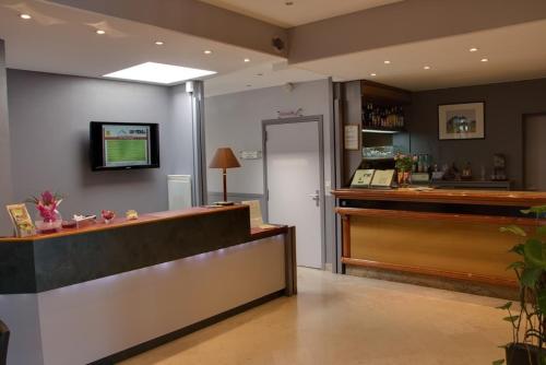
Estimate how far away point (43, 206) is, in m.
3.227
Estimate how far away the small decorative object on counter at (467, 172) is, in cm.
694.9
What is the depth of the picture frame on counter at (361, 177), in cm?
574.6
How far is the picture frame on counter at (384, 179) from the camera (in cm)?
559.8
